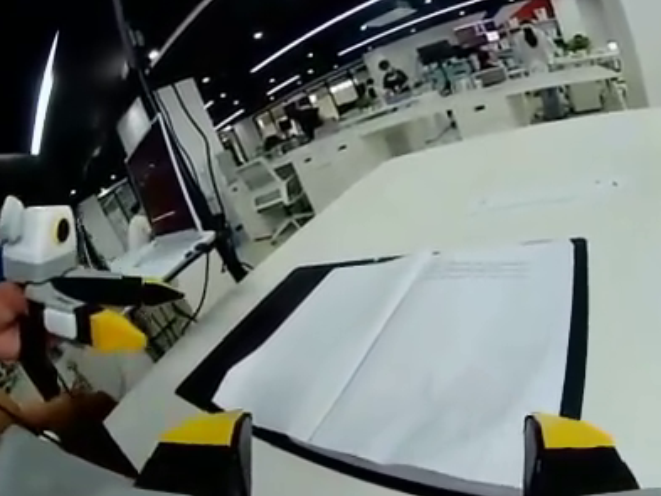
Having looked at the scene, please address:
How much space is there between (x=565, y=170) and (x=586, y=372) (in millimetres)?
469

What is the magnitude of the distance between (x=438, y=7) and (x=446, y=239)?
20.932 feet

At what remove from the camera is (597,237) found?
32.6 cm

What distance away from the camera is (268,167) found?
333.6cm

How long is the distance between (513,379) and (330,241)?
525 mm

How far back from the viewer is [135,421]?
426 millimetres

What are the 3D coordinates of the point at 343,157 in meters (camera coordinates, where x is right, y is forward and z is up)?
(0.096, 2.772, 0.723)

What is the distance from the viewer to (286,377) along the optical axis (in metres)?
0.366

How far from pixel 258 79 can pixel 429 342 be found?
5958 mm

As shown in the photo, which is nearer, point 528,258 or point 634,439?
point 634,439

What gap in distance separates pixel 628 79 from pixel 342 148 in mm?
2474

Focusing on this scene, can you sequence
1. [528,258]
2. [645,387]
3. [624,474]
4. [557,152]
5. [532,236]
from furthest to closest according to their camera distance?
[557,152] → [532,236] → [528,258] → [645,387] → [624,474]

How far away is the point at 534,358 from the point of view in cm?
23.1

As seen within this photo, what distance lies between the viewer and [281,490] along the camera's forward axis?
0.237 meters

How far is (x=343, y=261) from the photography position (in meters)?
0.597

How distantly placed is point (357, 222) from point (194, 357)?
0.421 m

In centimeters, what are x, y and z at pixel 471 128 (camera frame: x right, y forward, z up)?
(94.8, 222.0, 84.0)

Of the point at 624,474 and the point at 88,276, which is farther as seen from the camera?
the point at 88,276

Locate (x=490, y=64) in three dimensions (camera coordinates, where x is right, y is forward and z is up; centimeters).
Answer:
(189.1, 368.0, 232.7)

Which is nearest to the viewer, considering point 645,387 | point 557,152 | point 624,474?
point 624,474

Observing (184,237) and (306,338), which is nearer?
(306,338)

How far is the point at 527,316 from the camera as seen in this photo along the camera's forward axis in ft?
0.901

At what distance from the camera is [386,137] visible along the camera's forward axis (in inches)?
117.56
